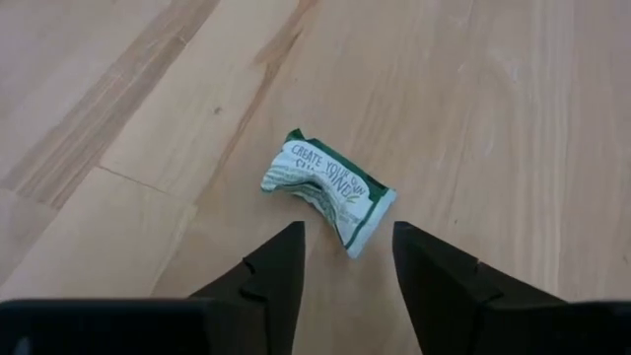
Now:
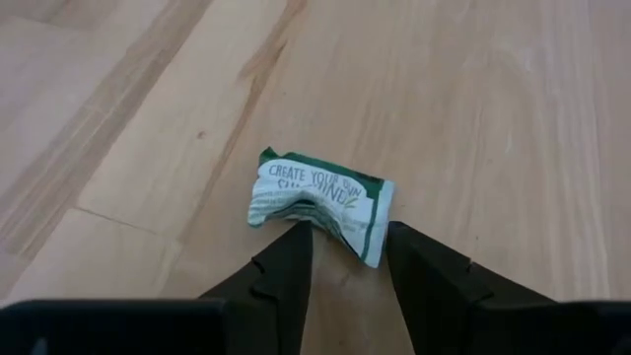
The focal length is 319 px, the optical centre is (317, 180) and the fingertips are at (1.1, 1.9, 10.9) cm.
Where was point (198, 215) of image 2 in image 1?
[214, 181]
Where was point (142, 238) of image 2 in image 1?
[161, 199]
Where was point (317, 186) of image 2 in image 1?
[328, 175]
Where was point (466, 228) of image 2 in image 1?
[448, 216]
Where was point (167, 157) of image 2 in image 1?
[187, 130]
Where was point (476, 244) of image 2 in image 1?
[455, 226]
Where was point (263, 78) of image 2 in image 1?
[277, 64]
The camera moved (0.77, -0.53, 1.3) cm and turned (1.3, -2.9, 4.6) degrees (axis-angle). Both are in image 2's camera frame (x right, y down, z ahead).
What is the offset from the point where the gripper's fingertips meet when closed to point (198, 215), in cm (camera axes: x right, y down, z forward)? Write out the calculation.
Same point in image 1: (214, 181)
Lens distortion: small
With the camera's turn undone = (214, 181) rotated by (-1.3, 2.9, -4.6) degrees = (232, 196)
Shift in x = 232 − 198 = 34 px
Pixels from centre = 232 − 317 = -85 px
Depth = (focal length × move right − pixels from centre × move ahead) / shift = (319 × 0.77 − (-85) × 1.3) / 34 = (245.63 − (-110.5)) / 34 = 356.13 / 34 = 10.5 cm
Right of the camera = (x − centre x) × depth / focal length = (198 − 317) × 10.5 / 319 = -3.9 cm
Down from the camera = (y − centre y) × depth / focal length = (215 − 180) × 10.5 / 319 = 1.2 cm
From the fingertips = (right, down, depth) − fingertips = (-3.9, 1.2, 10.5) − (1.1, 1.9, 10.9) = (-5.0, -0.7, -0.4) cm
Is that point where the fingertips would close? maybe
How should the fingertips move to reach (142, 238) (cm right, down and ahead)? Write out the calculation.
Same point in image 1: (161, 199)
Lens distortion: small
With the camera's turn undone = (161, 199) rotated by (-1.3, 2.9, -4.6) degrees = (182, 217)
Shift in x = 182 − 142 = 40 px
Pixels from centre = 182 − 317 = -135 px
Depth = (focal length × move right − pixels from centre × move ahead) / shift = (319 × 0.77 − (-135) × 1.3) / 40 = (245.63 − (-175.5)) / 40 = 421.13 / 40 = 10.5 cm
Right of the camera = (x − centre x) × depth / focal length = (142 − 317) × 10.5 / 319 = -5.8 cm
Down from the camera = (y − centre y) × depth / focal length = (238 − 180) × 10.5 / 319 = 1.9 cm
From the fingertips = (right, down, depth) − fingertips = (-5.8, 1.9, 10.5) − (1.1, 1.9, 10.9) = (-6.9, 0.0, -0.4) cm
Is that point where the fingertips would close? no
